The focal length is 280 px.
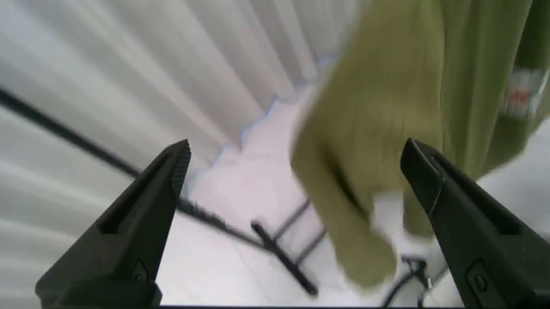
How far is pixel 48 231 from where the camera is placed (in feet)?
3.71

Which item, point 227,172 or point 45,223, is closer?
point 45,223

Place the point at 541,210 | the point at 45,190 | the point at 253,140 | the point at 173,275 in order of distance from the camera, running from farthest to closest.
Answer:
the point at 253,140, the point at 173,275, the point at 45,190, the point at 541,210

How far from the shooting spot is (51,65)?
2.880ft

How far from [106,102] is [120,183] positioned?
0.40m

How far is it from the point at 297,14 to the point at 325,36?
10.12 inches

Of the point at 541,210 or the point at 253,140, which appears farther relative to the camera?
the point at 253,140

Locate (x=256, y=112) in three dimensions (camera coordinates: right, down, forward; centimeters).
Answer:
(-8.3, -23.1, 151.0)

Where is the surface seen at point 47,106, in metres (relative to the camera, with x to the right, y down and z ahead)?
(-0.751, -0.164, 0.927)

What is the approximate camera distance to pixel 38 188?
1068 millimetres

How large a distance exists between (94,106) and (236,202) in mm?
716

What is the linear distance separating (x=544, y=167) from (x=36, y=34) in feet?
5.56

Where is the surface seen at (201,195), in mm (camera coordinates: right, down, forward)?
(-367, 207, 1458)

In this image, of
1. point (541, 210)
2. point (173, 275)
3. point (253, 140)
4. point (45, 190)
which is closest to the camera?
point (541, 210)

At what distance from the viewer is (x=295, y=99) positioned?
1514 millimetres

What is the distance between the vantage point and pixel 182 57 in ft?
3.68

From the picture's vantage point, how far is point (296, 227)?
1174mm

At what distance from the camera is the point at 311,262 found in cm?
108.5

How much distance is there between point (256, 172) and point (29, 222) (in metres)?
0.94

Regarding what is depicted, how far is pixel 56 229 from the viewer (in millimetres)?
1156

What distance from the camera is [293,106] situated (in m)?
1.52

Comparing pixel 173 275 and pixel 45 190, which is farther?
pixel 173 275

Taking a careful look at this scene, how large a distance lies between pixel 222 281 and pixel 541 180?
4.086 feet
